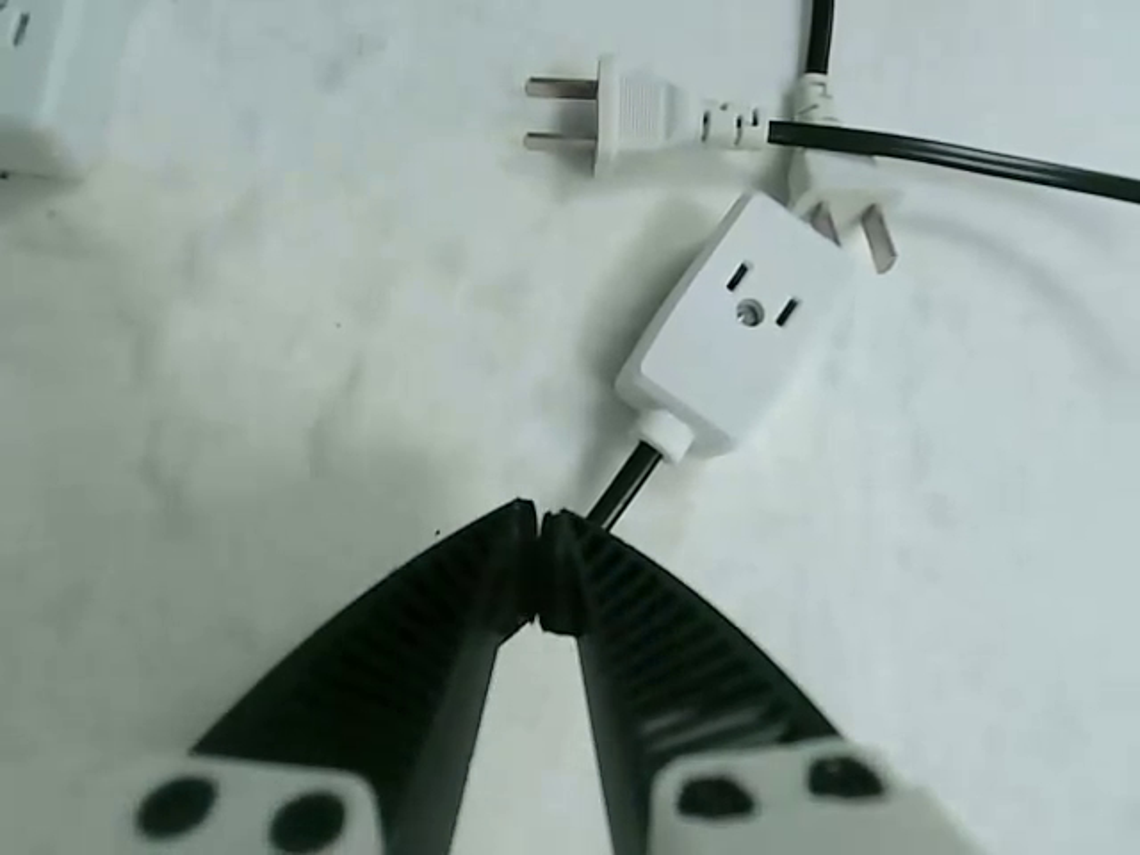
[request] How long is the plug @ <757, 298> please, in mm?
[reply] About 55 mm.
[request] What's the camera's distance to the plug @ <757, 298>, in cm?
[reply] Roughly 16.2 cm.
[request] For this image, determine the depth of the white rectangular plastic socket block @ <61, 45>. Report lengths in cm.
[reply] I'd say 15.1 cm.
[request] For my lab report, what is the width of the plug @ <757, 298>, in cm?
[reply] I'd estimate 2.9 cm.
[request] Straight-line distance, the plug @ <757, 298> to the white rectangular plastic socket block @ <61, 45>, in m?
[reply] Just about 0.141 m.
